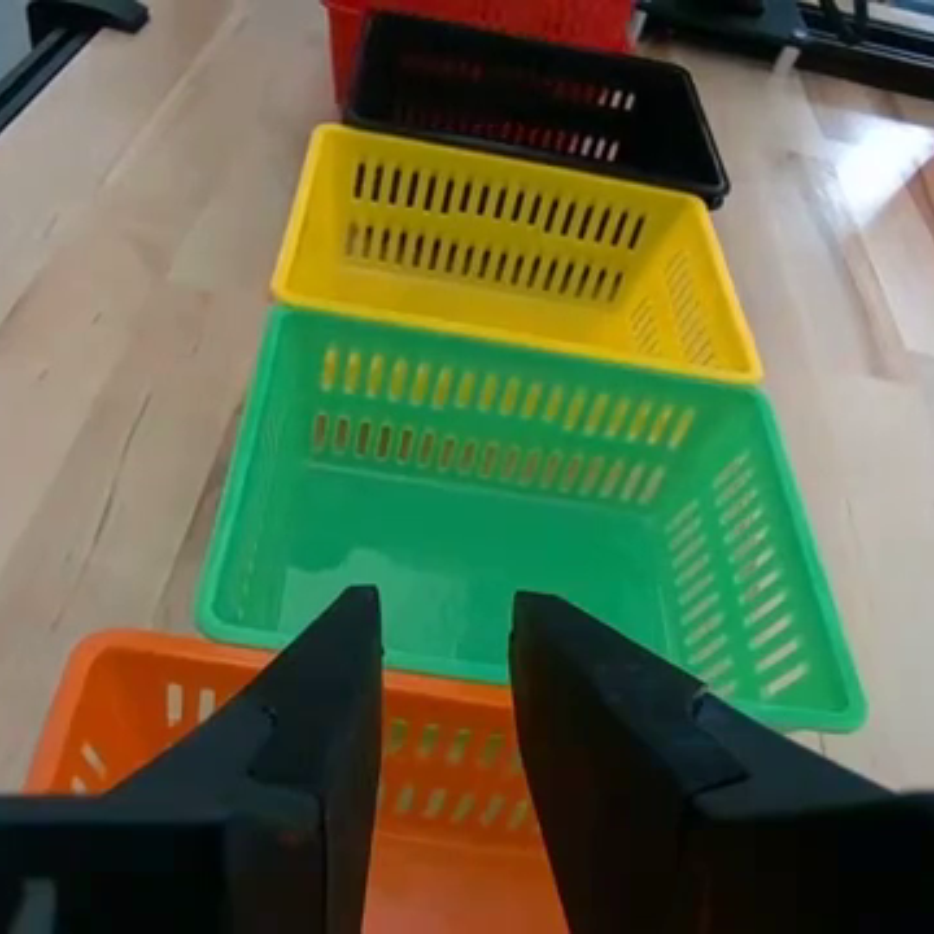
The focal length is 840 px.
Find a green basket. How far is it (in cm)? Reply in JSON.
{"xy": [465, 470], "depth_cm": 28.1}
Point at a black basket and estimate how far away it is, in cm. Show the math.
Pixel: (592, 112)
Edges: (360, 60), (712, 140)
Size in pixels = √((712 - 360)² + (140 - 60)²) = 361 px
Real size ≈ 16.3 cm
Depth = focal length · real size / size in pixels = 840 · 16.3 / 361 = 37.9 cm
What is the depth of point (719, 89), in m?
0.54
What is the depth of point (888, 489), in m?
0.32
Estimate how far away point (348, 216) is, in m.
0.33
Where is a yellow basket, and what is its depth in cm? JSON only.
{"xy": [460, 242], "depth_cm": 33.8}
